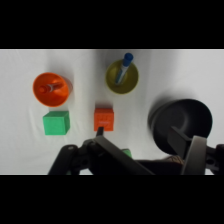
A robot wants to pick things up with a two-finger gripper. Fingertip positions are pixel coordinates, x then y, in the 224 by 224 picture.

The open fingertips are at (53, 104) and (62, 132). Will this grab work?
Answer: No

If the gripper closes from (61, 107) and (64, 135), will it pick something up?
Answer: Yes

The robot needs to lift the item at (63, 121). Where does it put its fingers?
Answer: [[55, 107], [61, 135]]

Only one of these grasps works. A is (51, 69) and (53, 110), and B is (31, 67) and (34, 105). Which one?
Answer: A

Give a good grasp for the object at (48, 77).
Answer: [[27, 83], [68, 101]]

